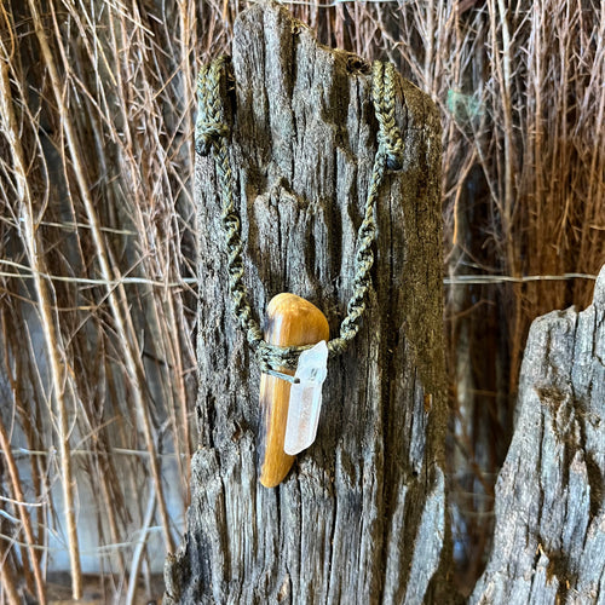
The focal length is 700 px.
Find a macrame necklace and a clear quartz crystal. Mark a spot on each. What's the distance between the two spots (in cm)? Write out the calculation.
Macrame necklace: at (291, 311), depth ~ 26.0 cm
Clear quartz crystal: at (306, 399), depth ~ 26.7 cm
Offset in the image plane ~ 3.4 cm
Depth offset = 26.7 - 26.0 = 0.7 cm
Total distance = sqrt(offset in the image plane**2 + depth offset**2) = sqrt(3.4**2 + 0.7**2) = 3.5 cm
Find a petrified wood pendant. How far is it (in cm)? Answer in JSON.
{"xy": [277, 390], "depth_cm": 26.9}
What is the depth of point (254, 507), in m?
0.29
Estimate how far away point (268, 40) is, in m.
0.27
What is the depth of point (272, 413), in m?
0.27
